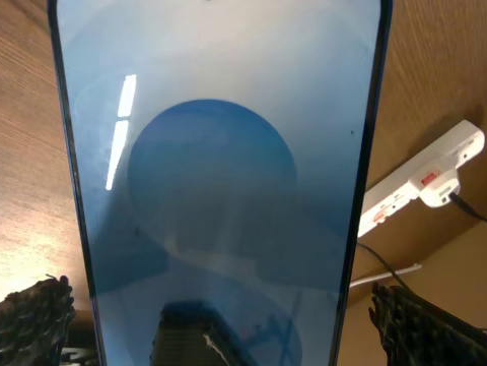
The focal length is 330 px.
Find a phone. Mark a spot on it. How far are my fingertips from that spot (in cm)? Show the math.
Where the fingertips would meet: pixel (226, 300), depth ≈ 9.5 cm
Phone: pixel (219, 89), depth ≈ 7.4 cm
Forward = object depth − fingertip depth = 7.4 − 9.5 = -2.1 cm
Right of the fingertips ≈ -0.1 cm
Down from the fingertips ≈ -5.5 cm
Straight-line distance = √(forward² + right² + down²) = √((-2.1)² + (-0.1)² + (-5.5)²) = 5.9 cm
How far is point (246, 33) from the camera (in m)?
0.07
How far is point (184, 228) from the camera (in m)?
0.09
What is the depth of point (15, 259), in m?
0.32
